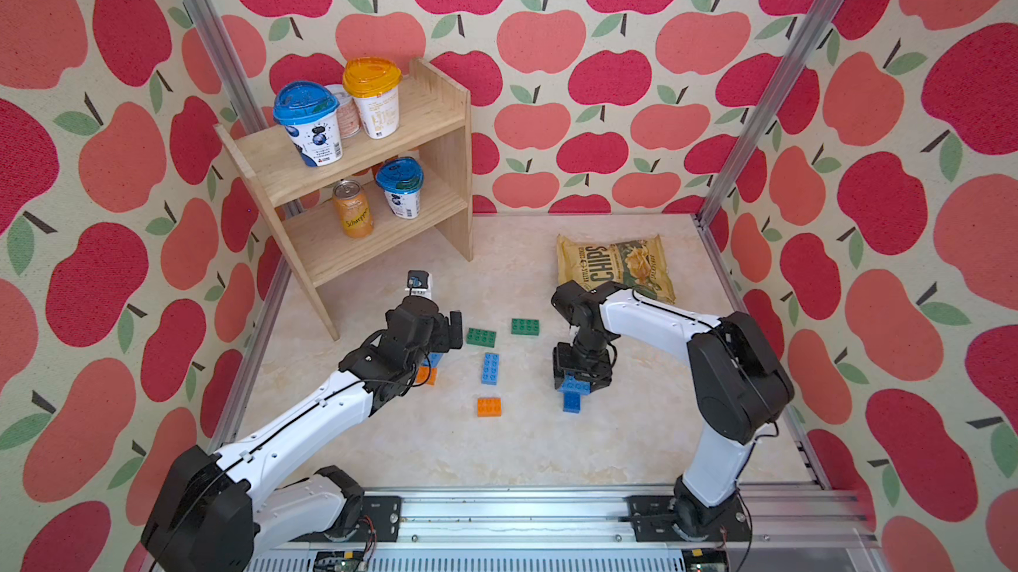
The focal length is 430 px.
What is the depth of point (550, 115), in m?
1.044
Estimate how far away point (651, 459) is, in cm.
82.3
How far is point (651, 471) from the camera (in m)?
0.816
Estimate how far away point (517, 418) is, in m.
0.876
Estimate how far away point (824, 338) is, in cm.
83.7
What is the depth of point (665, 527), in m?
0.746
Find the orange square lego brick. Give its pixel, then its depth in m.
(486, 406), 0.871 m
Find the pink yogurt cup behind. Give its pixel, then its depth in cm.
(352, 128), 76.0 cm
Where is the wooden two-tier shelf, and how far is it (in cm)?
(435, 135), 78.5 cm
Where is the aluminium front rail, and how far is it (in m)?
(466, 534), 0.749 m
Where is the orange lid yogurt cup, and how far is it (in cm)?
(379, 116), 72.2 cm
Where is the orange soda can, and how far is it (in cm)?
(352, 205), 81.8 cm
